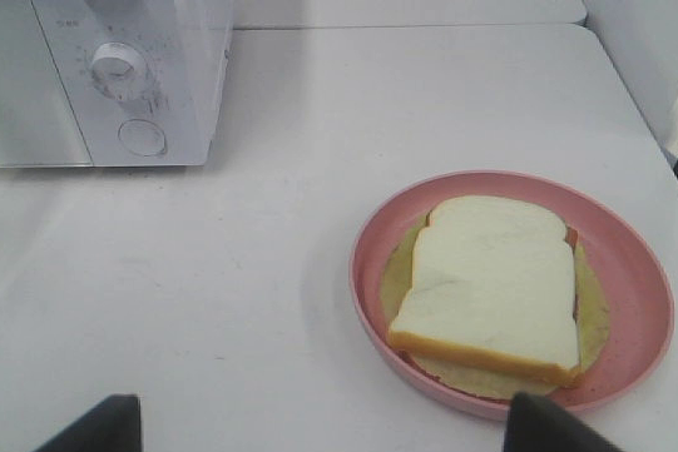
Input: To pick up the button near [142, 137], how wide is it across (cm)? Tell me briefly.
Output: Maybe 4 cm.
